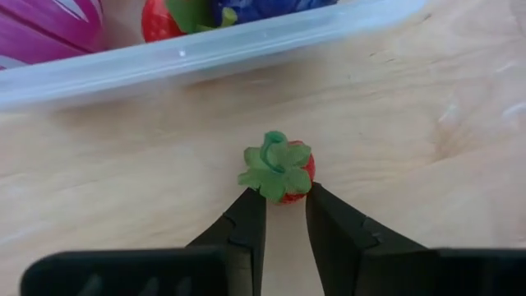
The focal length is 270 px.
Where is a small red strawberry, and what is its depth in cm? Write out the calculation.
Position in the image: (278, 175)
Endpoints: (244, 153), (311, 182)
Size in the image = sqrt((311 - 244)^2 + (182 - 153)^2) = 73 px
True size: about 2.8 cm
Distance = focal length * true size / size in the image = 270 * 2.8 / 73 = 10.4 cm
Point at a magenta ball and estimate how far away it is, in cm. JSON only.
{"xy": [52, 31], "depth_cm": 7.8}
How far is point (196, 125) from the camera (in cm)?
11.9
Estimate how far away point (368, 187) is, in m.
0.121
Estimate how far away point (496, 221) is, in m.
0.123
